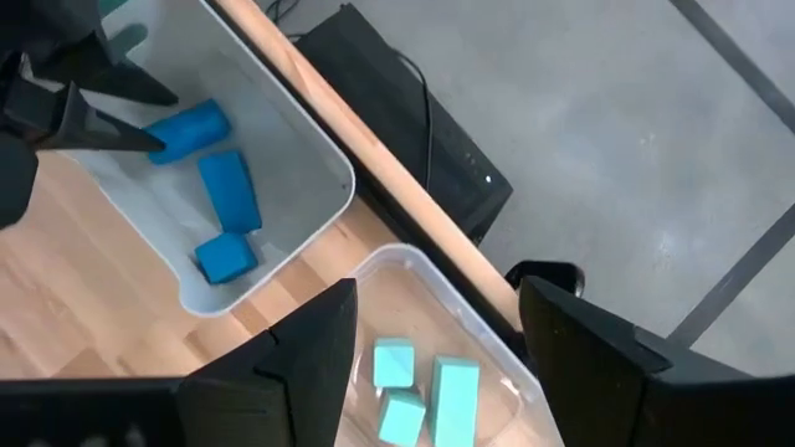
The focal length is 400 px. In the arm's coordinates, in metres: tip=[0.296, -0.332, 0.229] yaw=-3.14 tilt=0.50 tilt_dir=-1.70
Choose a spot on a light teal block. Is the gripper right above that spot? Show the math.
Light teal block: at (393, 352)
Spot straight below the gripper: (398, 284)
Offset right in the image ≈ -0.005 m
Offset up in the image ≈ -0.049 m
Image right, in the arm's axes = (cos(yaw), sin(yaw)) = (cos(-3.14), sin(-3.14)) = (-1.000, -0.002)
Image up, in the arm's axes = (-sin(yaw), cos(yaw)) = (0.002, -1.000)
Move = offset right × image right + offset up × image up = -0.005 × (-1.000, -0.002) + (-0.049) × (0.002, -1.000) = (0.005, 0.049) m
New position = tip + move = (0.296, -0.332) + (0.005, 0.049) = (0.301, -0.283) m
Distance to move = √(0.005² + 0.049²) = 0.049 m
Lined up (within 0.02 m)? 0.049 ≥ 0.02, so no
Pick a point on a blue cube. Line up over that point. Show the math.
Blue cube: at (225, 255)
Spot straight below the gripper: (398, 284)
Offset right in the image ≈ -0.131 m
Offset up in the image ≈ 0.021 m
Image right, in the arm's axes = (cos(yaw), sin(yaw)) = (cos(-3.14), sin(-3.14)) = (-1.000, -0.002)
Image up, in the arm's axes = (-sin(yaw), cos(yaw)) = (0.002, -1.000)
Move = offset right × image right + offset up × image up = -0.131 × (-1.000, -0.002) + 0.021 × (0.002, -1.000) = (0.131, -0.021) m
New position = tip + move = (0.296, -0.332) + (0.131, -0.021) = (0.427, -0.353) m
Distance to move = √(0.131² + (-0.021)²) = 0.133 m
Lined up already (within 0.02 m)? 0.133 ≥ 0.02, so no
